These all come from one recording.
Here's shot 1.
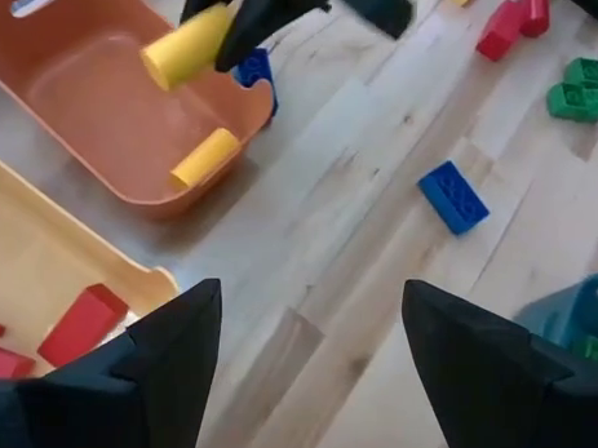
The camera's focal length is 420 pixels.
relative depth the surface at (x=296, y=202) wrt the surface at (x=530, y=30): -0.133m
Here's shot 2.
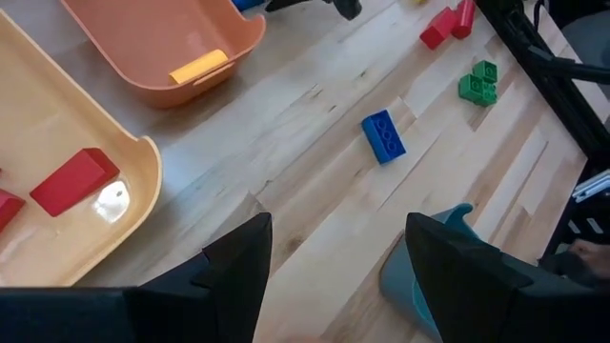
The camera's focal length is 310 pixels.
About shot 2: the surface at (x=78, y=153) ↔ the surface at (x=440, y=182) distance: 0.438m
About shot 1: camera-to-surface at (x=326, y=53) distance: 0.444m
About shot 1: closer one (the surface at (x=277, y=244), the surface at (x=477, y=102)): The surface at (x=277, y=244)
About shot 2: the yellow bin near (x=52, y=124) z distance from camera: 0.277m
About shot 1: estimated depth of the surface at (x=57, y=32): 0.342m
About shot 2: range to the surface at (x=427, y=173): 0.446m
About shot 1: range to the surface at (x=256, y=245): 0.359m
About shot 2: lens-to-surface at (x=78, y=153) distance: 0.263m
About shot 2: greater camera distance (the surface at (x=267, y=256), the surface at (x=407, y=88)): The surface at (x=407, y=88)
